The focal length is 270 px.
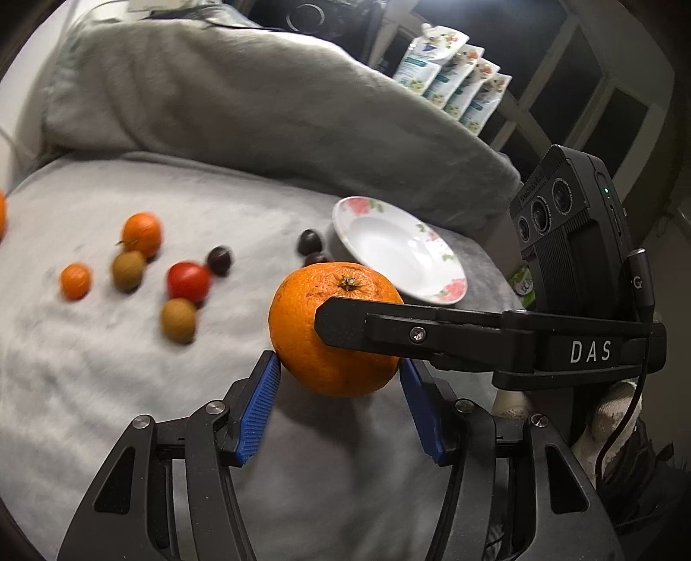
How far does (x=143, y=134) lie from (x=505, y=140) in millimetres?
1644

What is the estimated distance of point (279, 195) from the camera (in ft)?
1.011

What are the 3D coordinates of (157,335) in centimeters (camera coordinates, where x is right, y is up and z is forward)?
(-11.5, -3.1, 13.7)

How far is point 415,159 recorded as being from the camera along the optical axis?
366 millimetres

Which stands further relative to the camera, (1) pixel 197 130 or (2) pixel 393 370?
(1) pixel 197 130

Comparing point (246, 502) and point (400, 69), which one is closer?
point (246, 502)

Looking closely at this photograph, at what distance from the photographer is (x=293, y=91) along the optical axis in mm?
244

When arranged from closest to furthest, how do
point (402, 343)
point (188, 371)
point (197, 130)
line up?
1. point (402, 343)
2. point (188, 371)
3. point (197, 130)

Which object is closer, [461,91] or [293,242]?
[293,242]

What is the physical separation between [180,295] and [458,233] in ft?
1.697

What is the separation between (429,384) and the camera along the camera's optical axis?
0.301ft

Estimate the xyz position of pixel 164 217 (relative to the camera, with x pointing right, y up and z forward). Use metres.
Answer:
(-0.165, 0.065, 0.203)

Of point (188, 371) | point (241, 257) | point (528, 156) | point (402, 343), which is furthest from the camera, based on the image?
point (528, 156)

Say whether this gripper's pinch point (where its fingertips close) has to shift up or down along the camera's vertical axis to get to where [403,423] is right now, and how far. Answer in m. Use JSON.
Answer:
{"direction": "down", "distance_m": 0.062}

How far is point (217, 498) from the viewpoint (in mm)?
42

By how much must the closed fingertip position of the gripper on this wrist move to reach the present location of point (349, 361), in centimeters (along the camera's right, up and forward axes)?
(0.4, 0.4, -2.3)

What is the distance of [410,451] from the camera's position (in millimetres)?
152

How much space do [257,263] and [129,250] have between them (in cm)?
11.1

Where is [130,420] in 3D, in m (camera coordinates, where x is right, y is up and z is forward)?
(-0.111, -0.071, 0.094)

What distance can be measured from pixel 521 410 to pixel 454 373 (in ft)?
0.445

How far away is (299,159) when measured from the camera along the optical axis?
1.045 feet

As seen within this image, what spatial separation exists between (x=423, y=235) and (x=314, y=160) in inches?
7.13

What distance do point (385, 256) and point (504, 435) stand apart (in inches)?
10.24

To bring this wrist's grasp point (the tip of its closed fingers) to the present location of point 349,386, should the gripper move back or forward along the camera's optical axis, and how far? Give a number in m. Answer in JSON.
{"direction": "back", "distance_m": 0.020}

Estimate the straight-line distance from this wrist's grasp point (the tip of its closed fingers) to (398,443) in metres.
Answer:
0.084

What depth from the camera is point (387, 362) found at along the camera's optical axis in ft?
0.370

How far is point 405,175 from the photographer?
1.274 ft
